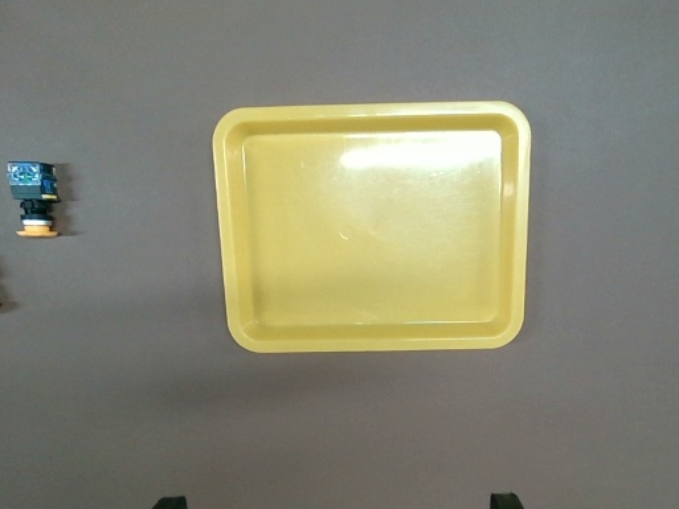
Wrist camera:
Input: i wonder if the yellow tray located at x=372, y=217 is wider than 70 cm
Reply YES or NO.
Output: NO.
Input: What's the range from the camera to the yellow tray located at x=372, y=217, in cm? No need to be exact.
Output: Around 57 cm.
